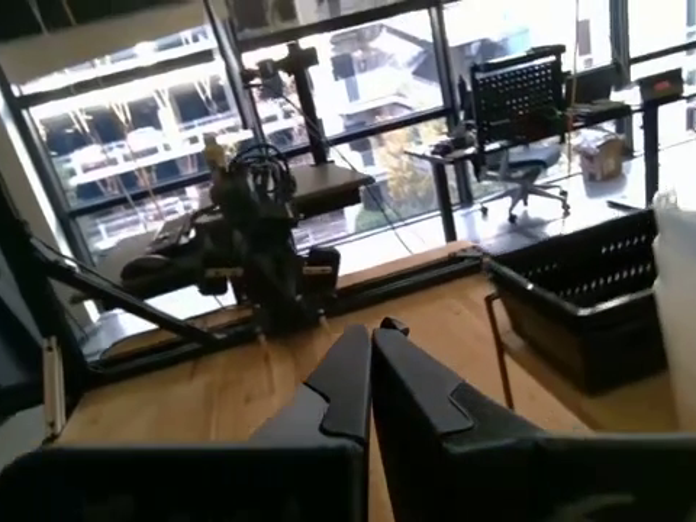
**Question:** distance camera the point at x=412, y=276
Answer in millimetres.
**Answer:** That's 874 millimetres.

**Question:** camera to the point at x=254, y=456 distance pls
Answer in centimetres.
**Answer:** I'd estimate 3.4 centimetres.

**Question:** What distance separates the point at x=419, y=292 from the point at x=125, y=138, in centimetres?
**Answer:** Best guess: 335.8 centimetres.

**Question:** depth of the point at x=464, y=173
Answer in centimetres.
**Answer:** Roughly 376.2 centimetres from the viewpoint.

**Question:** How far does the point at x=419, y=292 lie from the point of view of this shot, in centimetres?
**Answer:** The depth is 83.5 centimetres.

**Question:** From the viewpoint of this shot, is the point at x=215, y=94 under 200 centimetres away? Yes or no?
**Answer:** No

